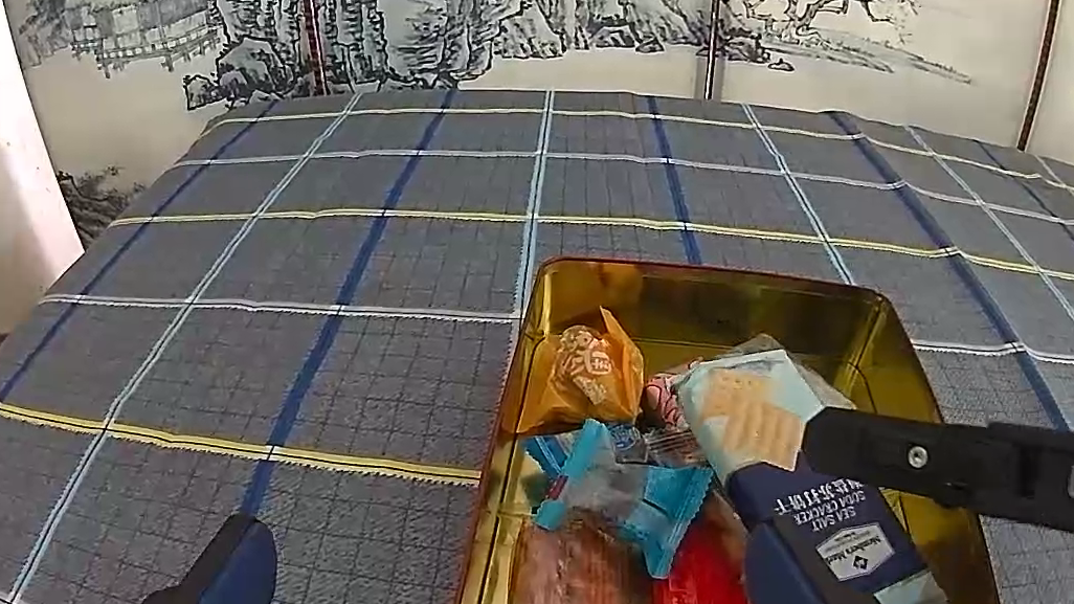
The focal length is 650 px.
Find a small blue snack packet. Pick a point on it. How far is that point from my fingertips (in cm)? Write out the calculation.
Where the fingertips would meet: at (511, 515), depth ≈ 13.1 cm
Small blue snack packet: at (647, 502), depth ≈ 21.2 cm
Forward = object depth − fingertip depth = 21.2 − 13.1 = 8.1 cm
Right of the fingertips ≈ 4.6 cm
Down from the fingertips ≈ 1.8 cm
Distance = √(forward² + right² + down²) = √(8.1² + 4.6² + 1.8²) = 9.5 cm
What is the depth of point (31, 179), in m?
0.828
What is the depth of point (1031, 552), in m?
0.216
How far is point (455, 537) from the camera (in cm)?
24.6
